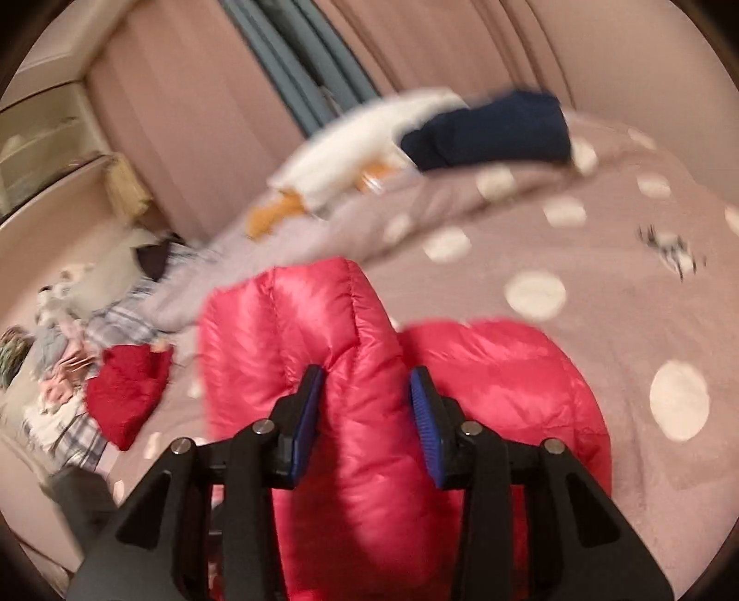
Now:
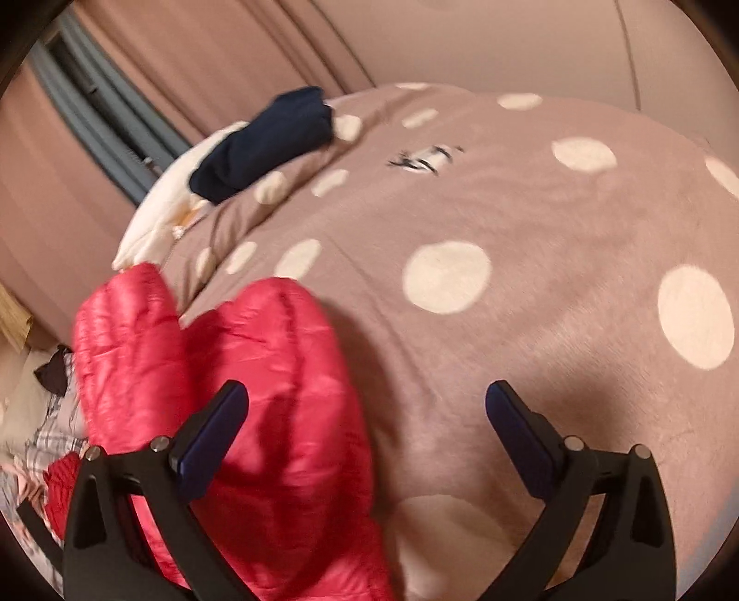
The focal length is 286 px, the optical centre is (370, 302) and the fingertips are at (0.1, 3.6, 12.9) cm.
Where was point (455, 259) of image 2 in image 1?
[688, 387]
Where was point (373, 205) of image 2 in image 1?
[621, 276]
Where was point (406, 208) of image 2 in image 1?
[654, 301]
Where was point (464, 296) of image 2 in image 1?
[689, 429]
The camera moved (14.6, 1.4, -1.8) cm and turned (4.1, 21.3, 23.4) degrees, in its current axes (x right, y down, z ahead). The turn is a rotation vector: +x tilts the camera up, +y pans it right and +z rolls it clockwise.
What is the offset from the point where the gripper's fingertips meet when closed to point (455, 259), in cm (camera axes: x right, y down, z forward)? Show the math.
Same point in image 1: (688, 387)
Lens distortion: too large to triangulate
Estimated depth ≈ 21.0 cm
Right of the camera ≈ 6.5 cm
Down from the camera ≈ -3.3 cm
Offset = (right, down, depth) - fingertips = (6.5, -3.3, 21.0) - (0.1, 3.6, 12.9) = (6.4, -6.9, 8.1) cm
Between the fingers? no
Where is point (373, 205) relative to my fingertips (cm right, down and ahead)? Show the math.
Same point in image 1: (621, 276)
Lens distortion: too large to triangulate
Estimated depth ≈ 31.5 cm
Right of the camera ≈ 0.4 cm
Down from the camera ≈ -11.2 cm
Offset = (right, down, depth) - fingertips = (0.4, -11.2, 31.5) - (0.1, 3.6, 12.9) = (0.3, -14.8, 18.6) cm
Between the fingers? no
